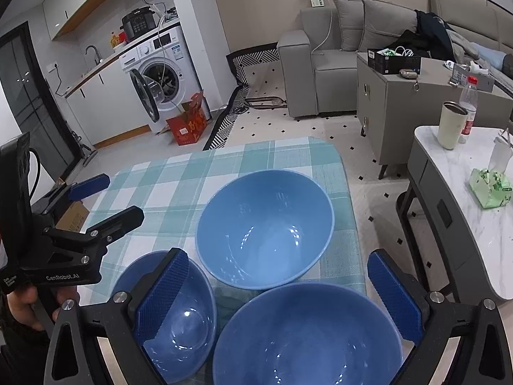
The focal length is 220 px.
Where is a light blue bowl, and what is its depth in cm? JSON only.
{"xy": [265, 228], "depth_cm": 32.0}
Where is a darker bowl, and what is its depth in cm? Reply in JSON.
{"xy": [307, 346], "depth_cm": 19.8}
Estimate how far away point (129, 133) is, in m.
1.874
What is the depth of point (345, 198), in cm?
35.8
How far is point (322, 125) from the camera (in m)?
1.327
